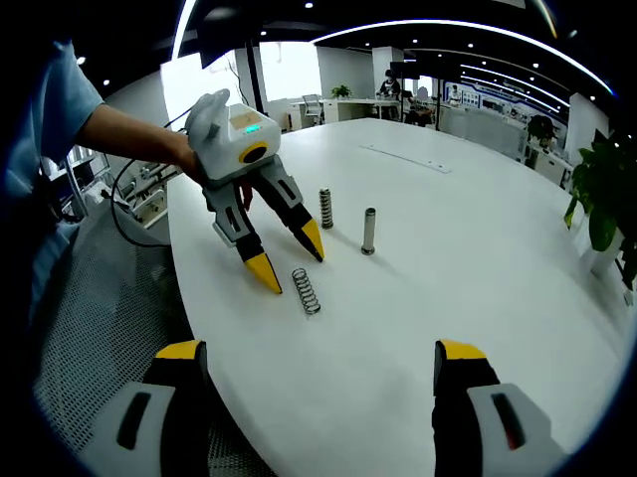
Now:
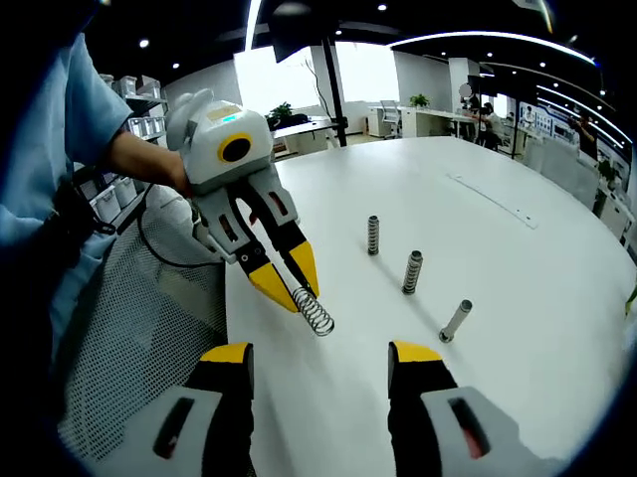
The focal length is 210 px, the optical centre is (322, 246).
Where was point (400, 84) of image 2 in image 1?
[322, 78]
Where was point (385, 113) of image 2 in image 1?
[307, 108]
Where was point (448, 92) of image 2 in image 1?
[370, 81]
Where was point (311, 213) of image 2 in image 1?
hidden
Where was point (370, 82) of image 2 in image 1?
[292, 79]
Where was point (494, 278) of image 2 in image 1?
[409, 208]
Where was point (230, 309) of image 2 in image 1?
[184, 273]
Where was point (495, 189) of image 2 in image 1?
[408, 151]
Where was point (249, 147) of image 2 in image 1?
moved
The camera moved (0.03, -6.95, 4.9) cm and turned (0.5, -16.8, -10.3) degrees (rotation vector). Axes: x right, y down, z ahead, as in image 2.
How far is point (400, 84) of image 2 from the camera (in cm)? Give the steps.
Same point in image 1: (322, 78)
Lens distortion: too large to triangulate
Depth ≈ 372.6 cm
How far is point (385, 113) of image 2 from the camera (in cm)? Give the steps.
Same point in image 1: (307, 108)
Lens distortion: too large to triangulate
Depth ≈ 355.6 cm
